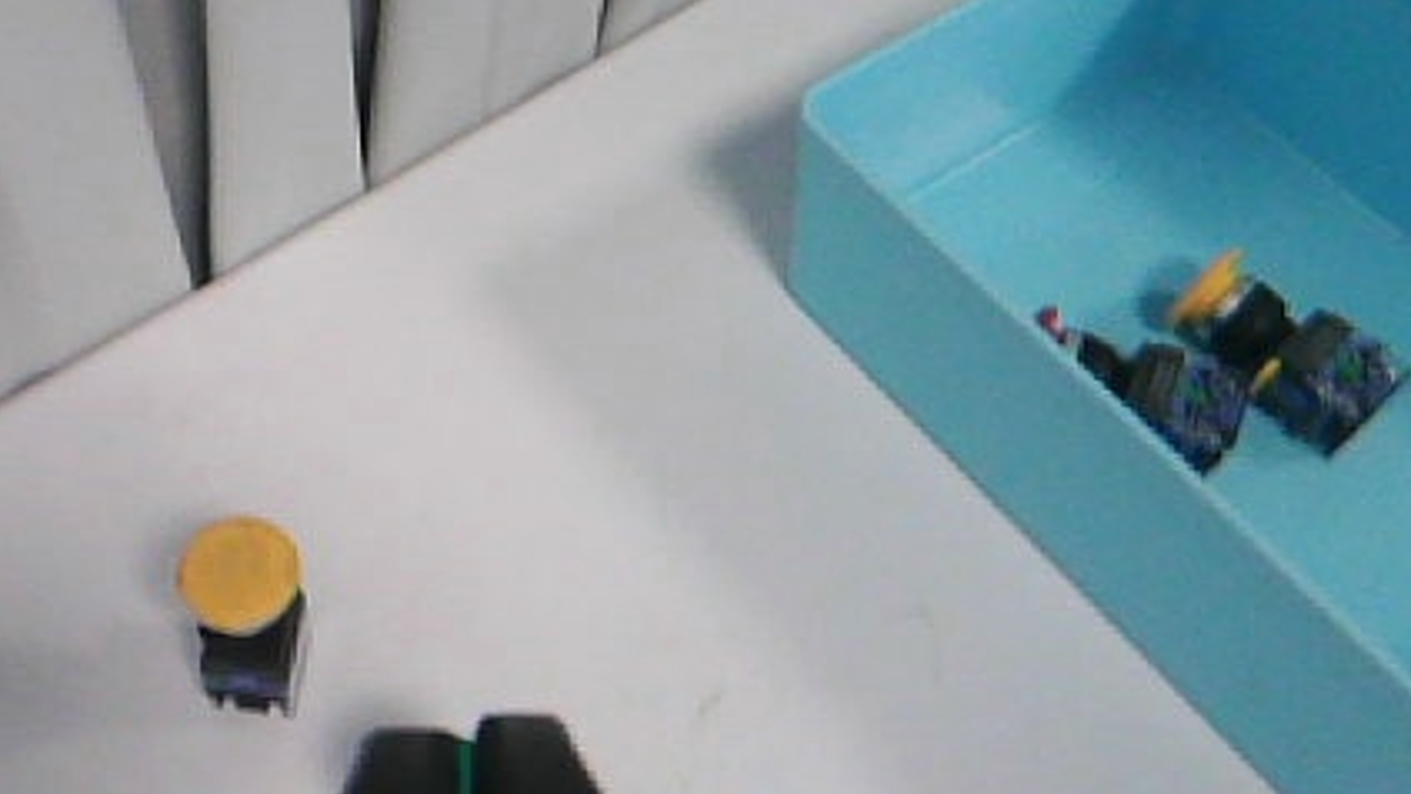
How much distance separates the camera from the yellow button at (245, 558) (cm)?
I'd estimate 50.2 cm.
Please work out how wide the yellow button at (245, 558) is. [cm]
It measures about 3.6 cm.
